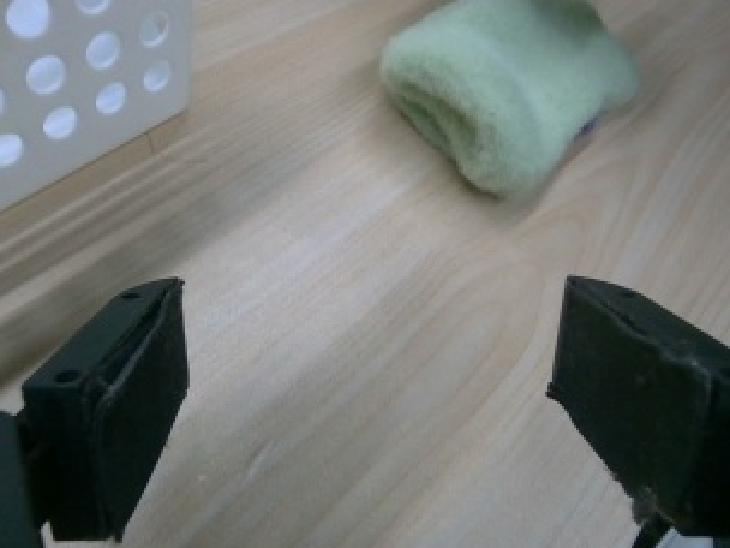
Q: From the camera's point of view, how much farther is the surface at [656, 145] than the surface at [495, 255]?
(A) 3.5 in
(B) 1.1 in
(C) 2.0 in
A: (C) 2.0 in
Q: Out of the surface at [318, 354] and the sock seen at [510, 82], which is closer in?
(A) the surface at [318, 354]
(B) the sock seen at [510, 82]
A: (A) the surface at [318, 354]
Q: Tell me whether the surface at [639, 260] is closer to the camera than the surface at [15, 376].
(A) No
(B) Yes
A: (A) No
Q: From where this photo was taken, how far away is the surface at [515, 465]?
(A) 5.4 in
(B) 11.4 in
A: (A) 5.4 in
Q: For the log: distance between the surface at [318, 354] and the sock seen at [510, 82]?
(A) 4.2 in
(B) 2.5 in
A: (A) 4.2 in
